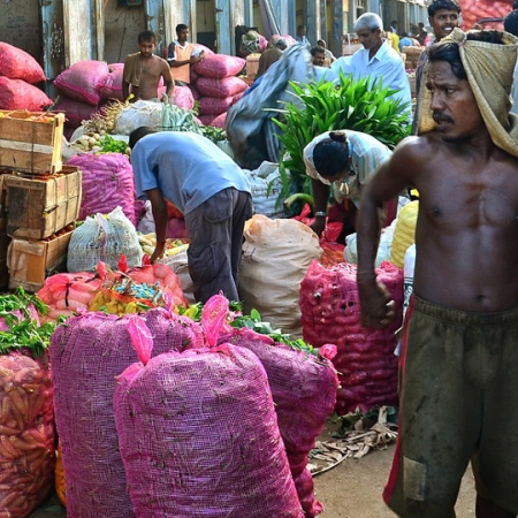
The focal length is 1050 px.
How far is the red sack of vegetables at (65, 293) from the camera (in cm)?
511.7
